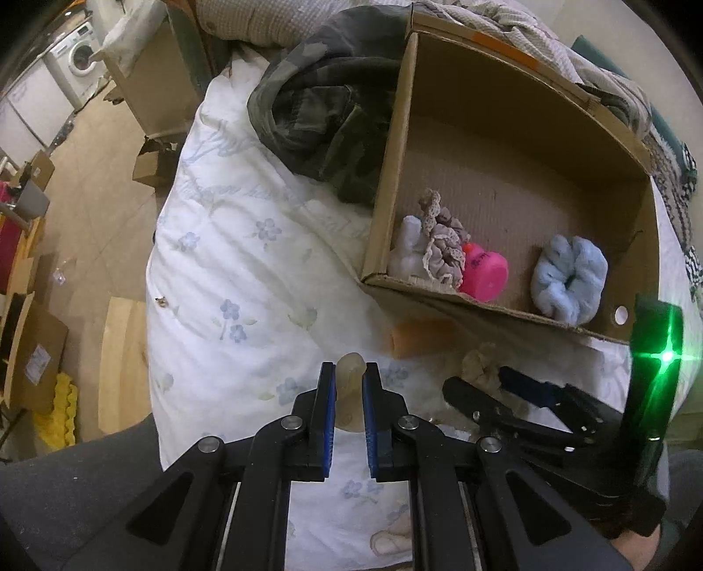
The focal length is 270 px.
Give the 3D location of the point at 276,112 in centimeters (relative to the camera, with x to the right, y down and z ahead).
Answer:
(-6.5, -17.0, 19.8)

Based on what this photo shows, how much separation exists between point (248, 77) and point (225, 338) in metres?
0.357

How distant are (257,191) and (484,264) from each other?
0.197 metres

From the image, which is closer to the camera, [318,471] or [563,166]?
[318,471]

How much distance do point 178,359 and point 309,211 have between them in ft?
0.527

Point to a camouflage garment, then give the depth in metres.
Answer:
(325, 110), 0.195 metres

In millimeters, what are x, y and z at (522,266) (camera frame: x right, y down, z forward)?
(165, -31, 218)

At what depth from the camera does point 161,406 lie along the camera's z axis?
16.5 centimetres

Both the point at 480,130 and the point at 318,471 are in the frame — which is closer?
the point at 318,471

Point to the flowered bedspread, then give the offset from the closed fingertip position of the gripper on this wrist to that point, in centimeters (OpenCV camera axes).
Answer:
(229,246), offset (-9.8, -7.8, 7.4)

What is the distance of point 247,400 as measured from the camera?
0.581 feet

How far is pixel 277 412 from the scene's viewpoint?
0.177 m

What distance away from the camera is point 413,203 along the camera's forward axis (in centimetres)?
21.6

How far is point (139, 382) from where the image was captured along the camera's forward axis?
0.466 meters

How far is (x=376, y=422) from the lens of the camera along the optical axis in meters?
0.080

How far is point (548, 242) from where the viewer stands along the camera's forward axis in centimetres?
21.7

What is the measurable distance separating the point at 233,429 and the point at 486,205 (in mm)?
284

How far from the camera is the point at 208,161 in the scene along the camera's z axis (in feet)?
0.753
